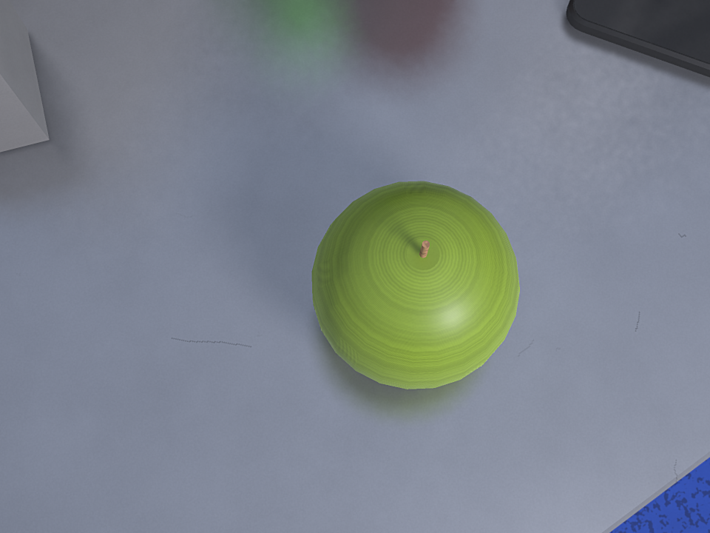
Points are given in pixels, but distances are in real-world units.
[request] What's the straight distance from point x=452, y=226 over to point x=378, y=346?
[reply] 4.8 cm
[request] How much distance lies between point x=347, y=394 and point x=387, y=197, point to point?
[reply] 8.8 cm
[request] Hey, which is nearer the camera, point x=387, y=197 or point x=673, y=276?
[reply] point x=387, y=197
